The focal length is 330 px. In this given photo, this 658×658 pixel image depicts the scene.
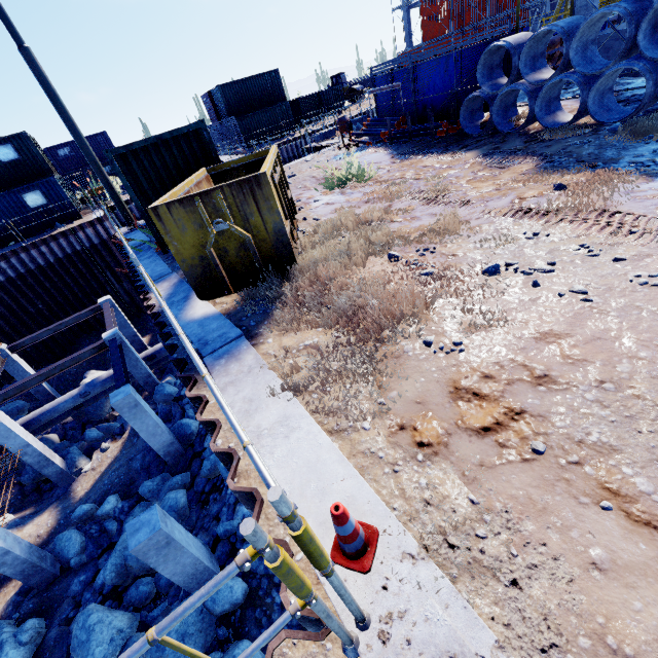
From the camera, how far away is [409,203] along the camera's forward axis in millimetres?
7543

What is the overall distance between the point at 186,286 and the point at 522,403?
6124mm

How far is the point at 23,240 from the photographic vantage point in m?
19.9

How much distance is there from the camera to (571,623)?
1.62 metres

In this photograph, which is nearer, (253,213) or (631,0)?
(253,213)

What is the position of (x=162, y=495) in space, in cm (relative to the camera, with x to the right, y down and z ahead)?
(-531, 531, 1052)

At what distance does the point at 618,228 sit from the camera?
435 centimetres

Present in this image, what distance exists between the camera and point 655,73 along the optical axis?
7.08 meters

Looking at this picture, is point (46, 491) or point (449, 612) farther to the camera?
point (46, 491)

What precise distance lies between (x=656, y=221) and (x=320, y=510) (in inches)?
214

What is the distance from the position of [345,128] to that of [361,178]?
20.3 ft

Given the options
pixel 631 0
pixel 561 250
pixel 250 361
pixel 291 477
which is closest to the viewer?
pixel 291 477

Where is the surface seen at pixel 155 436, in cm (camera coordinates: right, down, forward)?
(-569, 353, 1080)

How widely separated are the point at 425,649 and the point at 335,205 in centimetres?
878

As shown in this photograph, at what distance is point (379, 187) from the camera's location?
896cm

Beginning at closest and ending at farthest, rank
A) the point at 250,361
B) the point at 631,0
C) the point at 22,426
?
the point at 250,361, the point at 631,0, the point at 22,426

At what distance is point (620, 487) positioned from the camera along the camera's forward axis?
2.01m

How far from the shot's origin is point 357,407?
3045 mm

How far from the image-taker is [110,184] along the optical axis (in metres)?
12.2

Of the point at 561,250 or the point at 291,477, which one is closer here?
the point at 291,477

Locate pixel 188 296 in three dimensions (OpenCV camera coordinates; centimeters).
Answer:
(-263, -61, 616)

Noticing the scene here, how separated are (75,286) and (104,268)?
1.91 m

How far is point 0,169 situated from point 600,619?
3031 cm
